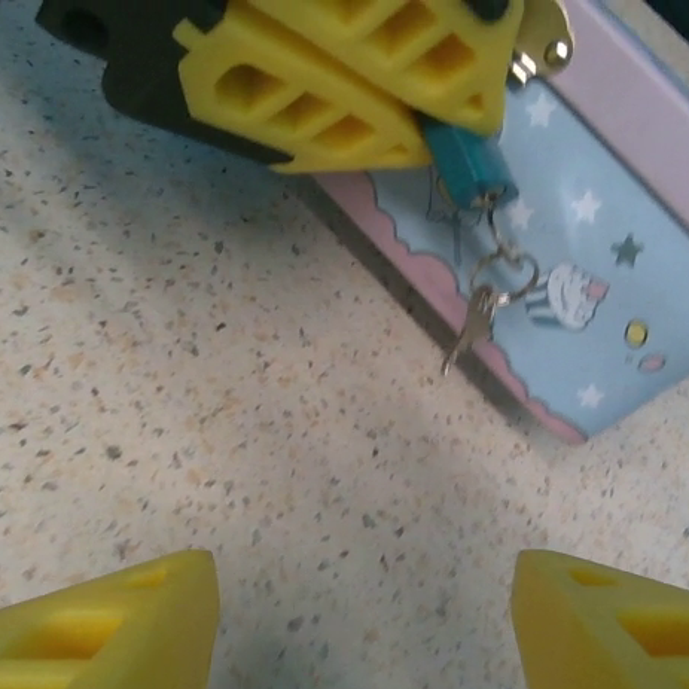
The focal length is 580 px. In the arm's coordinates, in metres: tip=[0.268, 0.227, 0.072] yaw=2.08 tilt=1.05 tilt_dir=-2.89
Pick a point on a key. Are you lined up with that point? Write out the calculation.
Key: at (463, 335)
Going straight down, the gripper lands at: (263, 624)
Error right in the image ≈ 0.040 m
Error up in the image ≈ 0.072 m
Image right, in the arm's axes = (cos(yaw), sin(yaw)) = (cos(2.08), sin(2.08)) = (-0.487, 0.873)
Image up, in the arm's axes = (-sin(yaw), cos(yaw)) = (-0.873, -0.487)
Move = error right · image right + error up · image up = 0.040 · (-0.487, 0.873) + 0.072 · (-0.873, -0.487) = (-0.082, 0.000) m
New position = tip + move = (0.268, 0.227) + (-0.082, 0.000) = (0.186, 0.227) m
Length of the move = √((-0.082)² + 0.000²) = 0.082 m
Lined up (within 0.02 m)? 0.082 ≥ 0.02, so no
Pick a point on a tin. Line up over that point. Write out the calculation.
Tin: at (667, 253)
Going straight down, the gripper lands at: (263, 624)
Error right in the image ≈ 0.063 m
Error up in the image ≈ 0.070 m
Image right, in the arm's axes = (cos(yaw), sin(yaw)) = (cos(2.08), sin(2.08)) = (-0.487, 0.873)
Image up, in the arm's axes = (-sin(yaw), cos(yaw)) = (-0.873, -0.487)
Move = error right · image right + error up · image up = 0.063 · (-0.487, 0.873) + 0.070 · (-0.873, -0.487) = (-0.092, 0.021) m
New position = tip + move = (0.268, 0.227) + (-0.092, 0.021) = (0.176, 0.248) m
Length of the move = √((-0.092)² + 0.021²) = 0.094 m
Lined up to begin with (within 0.02 m)? 0.094 ≥ 0.02, so no
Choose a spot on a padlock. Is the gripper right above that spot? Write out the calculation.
Padlock: at (470, 164)
Going straight down, the gripper lands at: (263, 624)
Error right in the image ≈ 0.012 m
Error up in the image ≈ 0.075 m
Image right, in the arm's axes = (cos(yaw), sin(yaw)) = (cos(2.08), sin(2.08)) = (-0.487, 0.873)
Image up, in the arm's axes = (-sin(yaw), cos(yaw)) = (-0.873, -0.487)
Move = error right · image right + error up · image up = 0.012 · (-0.487, 0.873) + 0.075 · (-0.873, -0.487) = (-0.071, -0.026) m
New position = tip + move = (0.268, 0.227) + (-0.071, -0.026) = (0.197, 0.201) m
Length of the move = √((-0.071)² + (-0.026)²) = 0.076 m
Lined up (within 0.02 m)? 0.076 ≥ 0.02, so no
